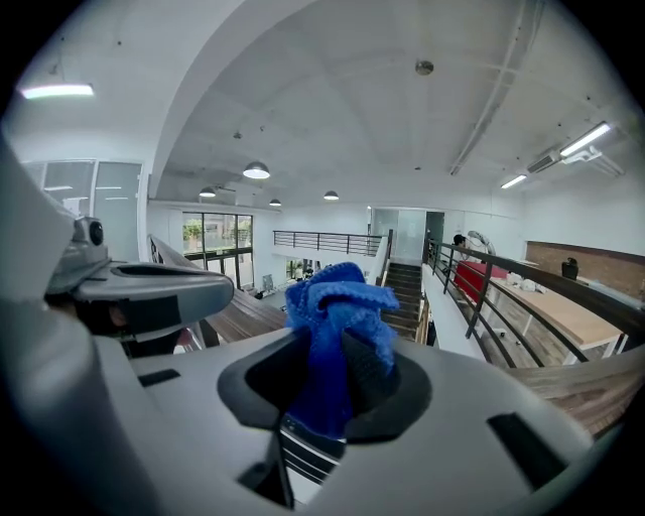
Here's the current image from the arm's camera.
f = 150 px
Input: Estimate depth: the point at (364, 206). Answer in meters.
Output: 6.406 meters
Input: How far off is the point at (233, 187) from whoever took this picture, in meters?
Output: 4.930 meters
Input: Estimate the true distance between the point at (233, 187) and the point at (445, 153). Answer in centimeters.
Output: 722.1 centimeters
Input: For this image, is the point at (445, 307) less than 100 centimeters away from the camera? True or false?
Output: False
